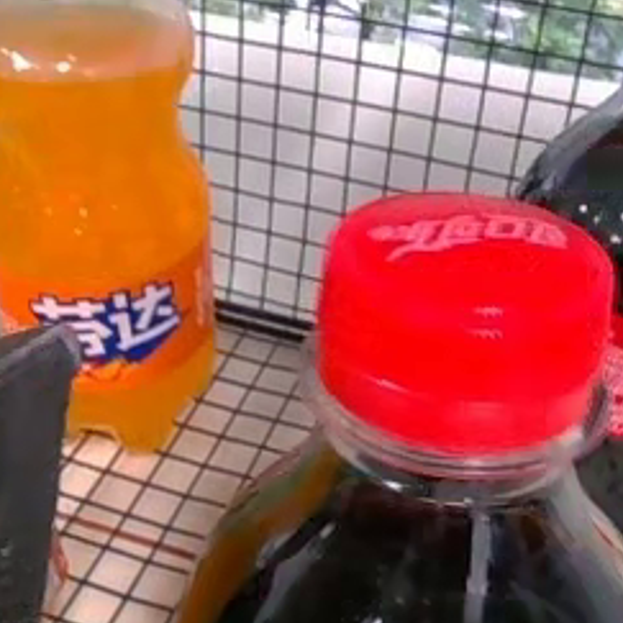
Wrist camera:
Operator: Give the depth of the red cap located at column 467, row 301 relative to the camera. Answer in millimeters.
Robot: around 93 millimetres
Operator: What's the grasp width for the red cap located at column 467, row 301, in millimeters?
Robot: around 28 millimetres
